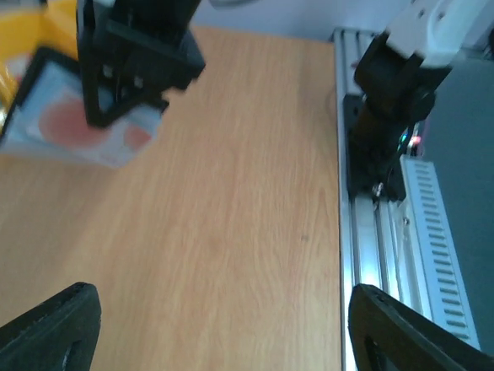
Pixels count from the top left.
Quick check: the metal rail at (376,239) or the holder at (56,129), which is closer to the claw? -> the holder
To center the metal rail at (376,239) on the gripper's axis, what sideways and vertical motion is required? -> right 176 mm, then down 152 mm
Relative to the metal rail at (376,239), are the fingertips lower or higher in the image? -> lower
